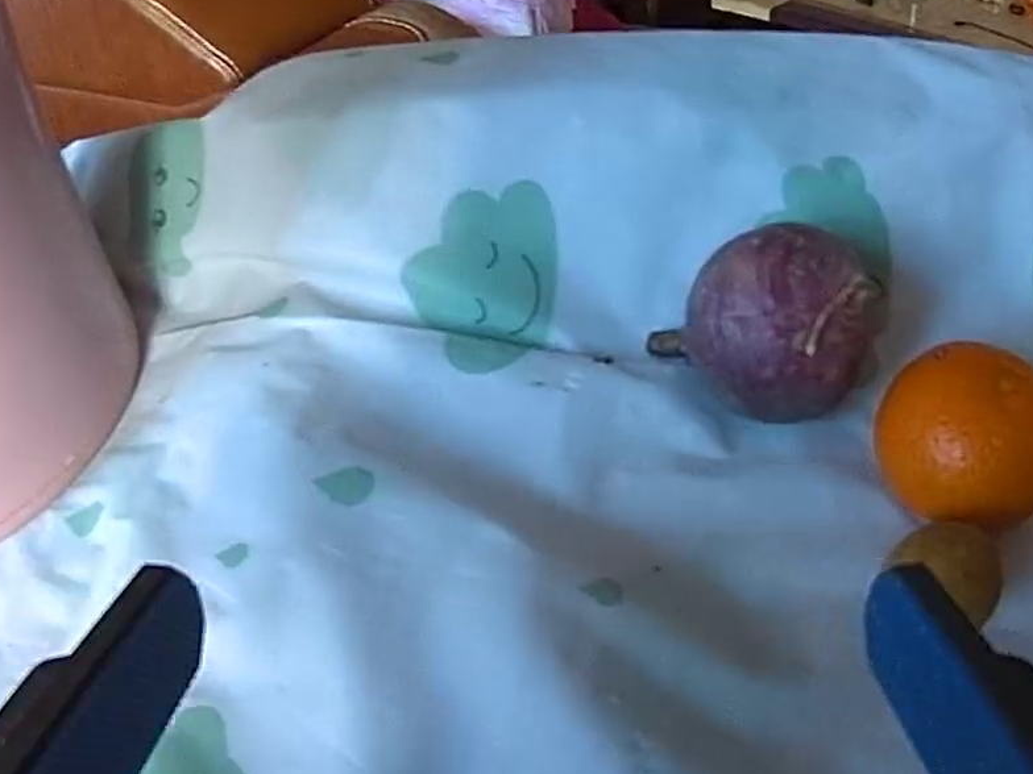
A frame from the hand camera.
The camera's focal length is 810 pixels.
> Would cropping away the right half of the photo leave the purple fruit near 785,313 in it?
no
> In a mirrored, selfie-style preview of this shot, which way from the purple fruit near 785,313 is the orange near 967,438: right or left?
left
